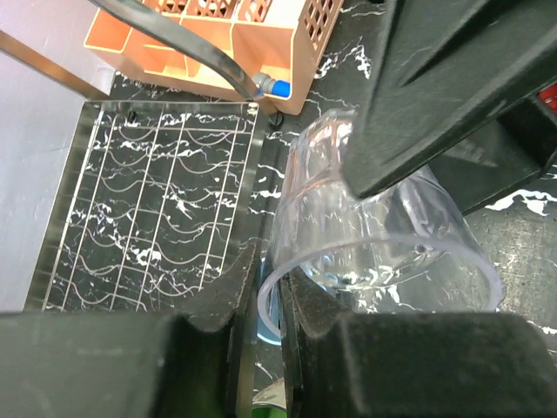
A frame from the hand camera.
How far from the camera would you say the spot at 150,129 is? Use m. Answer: 0.533
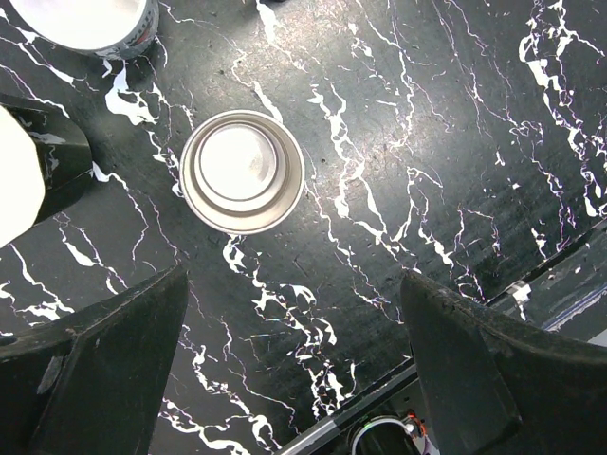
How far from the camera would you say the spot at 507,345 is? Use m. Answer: 0.074
